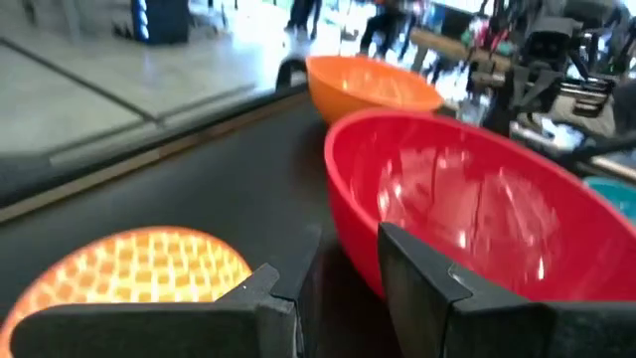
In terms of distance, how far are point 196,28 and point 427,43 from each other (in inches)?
125.70

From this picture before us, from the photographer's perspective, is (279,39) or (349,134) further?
(279,39)

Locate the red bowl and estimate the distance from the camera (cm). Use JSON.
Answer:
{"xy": [477, 209], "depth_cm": 32.7}

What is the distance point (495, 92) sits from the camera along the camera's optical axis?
0.517m

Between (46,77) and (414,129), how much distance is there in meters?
2.815

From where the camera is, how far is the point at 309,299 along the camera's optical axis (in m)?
0.074

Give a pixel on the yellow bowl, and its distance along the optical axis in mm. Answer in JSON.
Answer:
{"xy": [139, 268], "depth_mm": 213}

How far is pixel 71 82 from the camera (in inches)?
87.22

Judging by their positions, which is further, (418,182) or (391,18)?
(391,18)

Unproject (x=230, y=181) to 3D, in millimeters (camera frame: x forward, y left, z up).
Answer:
(361, 102, 1)

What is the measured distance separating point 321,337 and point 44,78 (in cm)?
284.2

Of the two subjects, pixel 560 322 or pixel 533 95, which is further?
pixel 533 95

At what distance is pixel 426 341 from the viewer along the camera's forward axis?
2.67 inches

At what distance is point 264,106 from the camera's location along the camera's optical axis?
52.7cm

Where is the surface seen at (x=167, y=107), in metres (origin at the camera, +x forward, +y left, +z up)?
(2.176, 1.043, 0.506)

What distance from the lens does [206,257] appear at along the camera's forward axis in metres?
0.221

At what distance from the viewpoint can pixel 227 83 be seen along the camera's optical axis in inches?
109.29

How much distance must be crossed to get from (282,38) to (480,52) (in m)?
3.195

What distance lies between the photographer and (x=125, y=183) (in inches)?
12.54
